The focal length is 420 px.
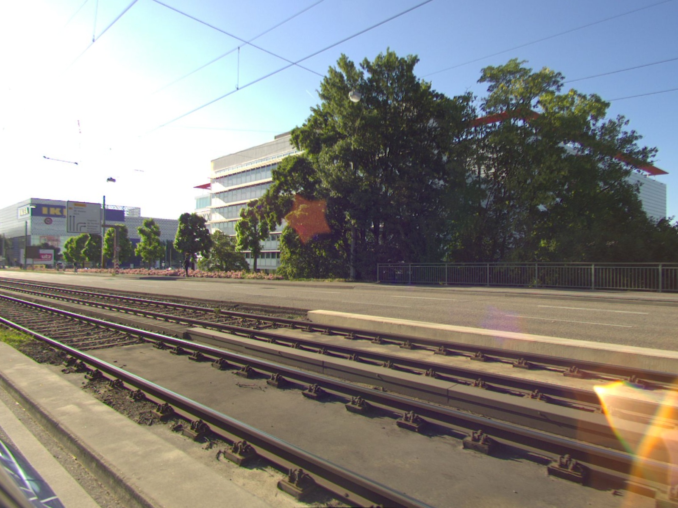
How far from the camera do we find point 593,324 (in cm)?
990

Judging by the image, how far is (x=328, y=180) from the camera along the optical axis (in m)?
25.4

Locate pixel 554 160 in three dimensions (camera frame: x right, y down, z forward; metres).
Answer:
(11.91, -5.01, 23.02)

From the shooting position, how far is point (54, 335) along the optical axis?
9.44m

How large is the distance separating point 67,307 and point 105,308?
120 centimetres

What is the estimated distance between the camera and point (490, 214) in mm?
28450

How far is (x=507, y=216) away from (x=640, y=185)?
735 cm

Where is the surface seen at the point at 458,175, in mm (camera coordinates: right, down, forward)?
(7861, -5038, 27578)

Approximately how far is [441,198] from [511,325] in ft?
62.9

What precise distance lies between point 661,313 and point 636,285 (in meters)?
9.30

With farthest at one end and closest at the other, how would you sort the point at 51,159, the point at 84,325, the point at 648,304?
1. the point at 51,159
2. the point at 648,304
3. the point at 84,325

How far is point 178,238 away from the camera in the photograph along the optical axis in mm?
45316

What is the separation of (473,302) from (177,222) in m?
36.9

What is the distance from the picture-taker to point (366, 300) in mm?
16561

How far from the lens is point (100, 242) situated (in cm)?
7027

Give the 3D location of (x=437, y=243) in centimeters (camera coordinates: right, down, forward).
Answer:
(630, -68, 2672)

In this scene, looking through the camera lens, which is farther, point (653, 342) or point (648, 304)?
point (648, 304)

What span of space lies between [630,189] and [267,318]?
21.9 m

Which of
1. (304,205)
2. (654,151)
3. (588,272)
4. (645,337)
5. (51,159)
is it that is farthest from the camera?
(304,205)

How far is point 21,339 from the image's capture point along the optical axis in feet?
27.2

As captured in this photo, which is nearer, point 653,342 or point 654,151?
point 653,342

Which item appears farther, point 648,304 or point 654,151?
point 654,151

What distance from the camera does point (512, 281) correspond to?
2467cm
